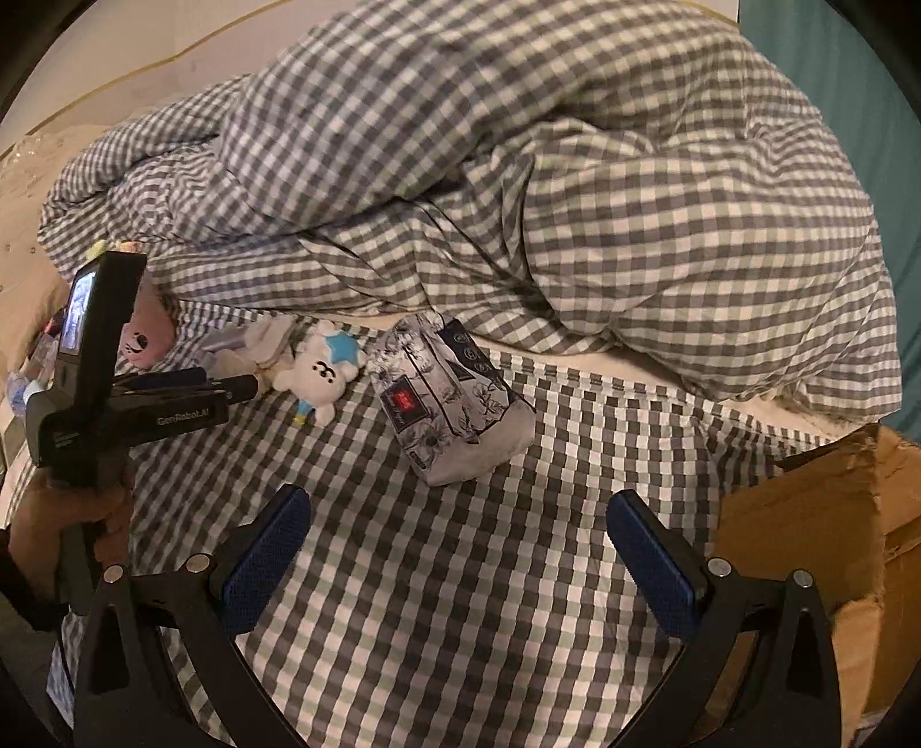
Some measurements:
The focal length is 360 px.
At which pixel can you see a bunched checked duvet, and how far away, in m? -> (518, 172), 0.20 m
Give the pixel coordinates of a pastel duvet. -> pastel duvet not visible
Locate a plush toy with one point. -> (320, 374)
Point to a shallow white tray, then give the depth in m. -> not in frame
